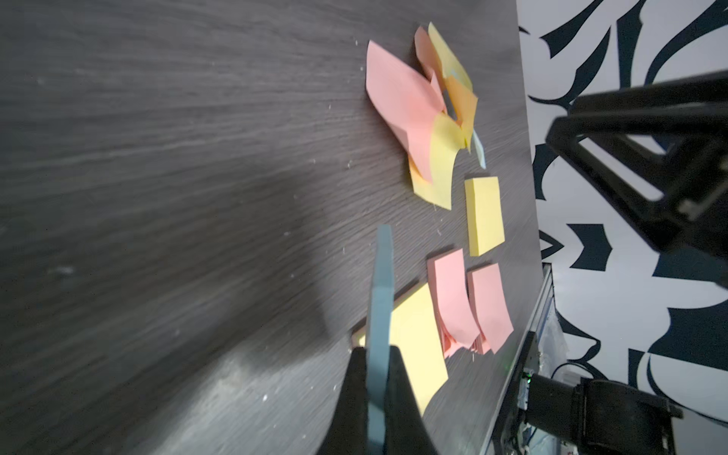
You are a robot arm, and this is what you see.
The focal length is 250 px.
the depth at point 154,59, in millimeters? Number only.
86
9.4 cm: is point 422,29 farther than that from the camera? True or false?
True
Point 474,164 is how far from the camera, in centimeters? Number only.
28.8
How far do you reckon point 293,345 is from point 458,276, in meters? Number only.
0.163
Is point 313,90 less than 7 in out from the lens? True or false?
True
